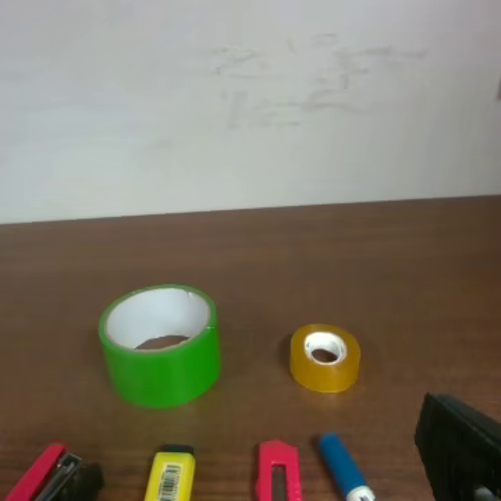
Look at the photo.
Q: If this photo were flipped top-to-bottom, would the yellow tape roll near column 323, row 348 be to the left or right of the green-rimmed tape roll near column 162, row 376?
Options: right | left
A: right
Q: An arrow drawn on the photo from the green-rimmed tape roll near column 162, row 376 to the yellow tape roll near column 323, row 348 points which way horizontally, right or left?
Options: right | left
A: right
